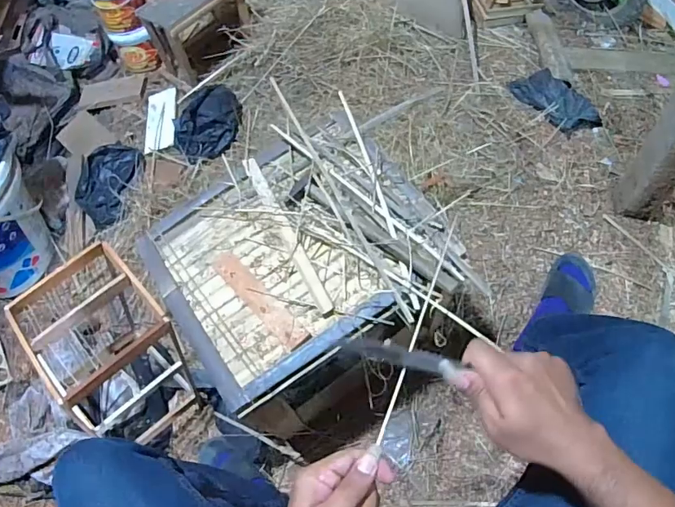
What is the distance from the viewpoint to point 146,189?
1206 mm

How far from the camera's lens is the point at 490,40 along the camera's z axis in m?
1.39

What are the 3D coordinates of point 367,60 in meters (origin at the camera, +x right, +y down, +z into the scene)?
(0.086, -0.543, 1.335)

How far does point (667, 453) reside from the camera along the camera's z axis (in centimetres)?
42.7

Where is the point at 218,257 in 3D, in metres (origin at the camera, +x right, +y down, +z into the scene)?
(-0.179, 0.003, 0.746)

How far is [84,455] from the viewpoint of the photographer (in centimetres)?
46.8

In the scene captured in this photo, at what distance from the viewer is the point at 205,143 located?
4.161 ft

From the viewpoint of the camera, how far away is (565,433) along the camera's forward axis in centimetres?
35.6

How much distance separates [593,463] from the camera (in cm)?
34.4

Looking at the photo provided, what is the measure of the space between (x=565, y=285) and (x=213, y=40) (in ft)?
4.11

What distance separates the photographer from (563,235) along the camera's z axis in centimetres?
105.1

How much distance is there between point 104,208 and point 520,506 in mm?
1171

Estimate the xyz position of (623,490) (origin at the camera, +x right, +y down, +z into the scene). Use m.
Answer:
(0.233, 0.180, 0.323)

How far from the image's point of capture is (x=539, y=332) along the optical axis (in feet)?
2.88
